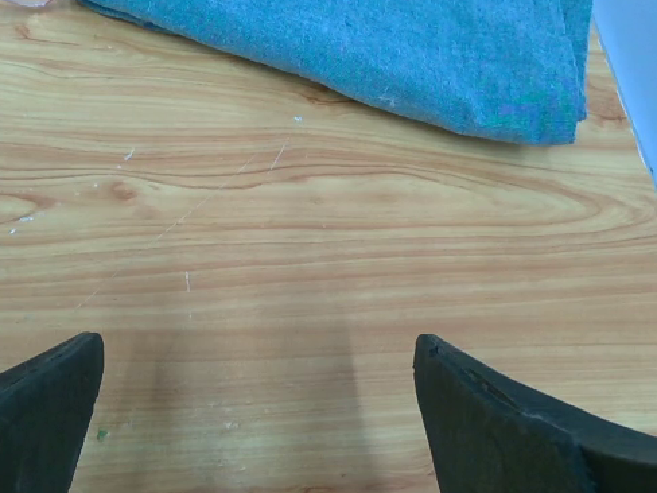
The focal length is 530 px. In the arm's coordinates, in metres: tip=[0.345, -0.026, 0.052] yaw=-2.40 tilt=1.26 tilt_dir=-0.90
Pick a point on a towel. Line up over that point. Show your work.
Towel: pixel (364, 26)
Going straight down, the gripper lands at: (234, 375)
Gap right in the picture ≈ 0.049 m
Gap up in the picture ≈ 0.153 m
Picture right, in the arm's axes = (cos(yaw), sin(yaw)) = (cos(-2.40), sin(-2.40)) = (-0.737, -0.675)
Picture up, in the arm's axes = (-sin(yaw), cos(yaw)) = (0.675, -0.737)
Move = gap right × picture right + gap up × picture up = 0.049 × (-0.737, -0.675) + 0.153 × (0.675, -0.737) = (0.067, -0.146) m
Target = tip + move = (0.345, -0.026) + (0.067, -0.146) = (0.412, -0.172) m
Distance to move = √(0.067² + (-0.146)²) = 0.161 m
Lined up to begin with (within 0.02 m)? 0.161 ≥ 0.02, so no
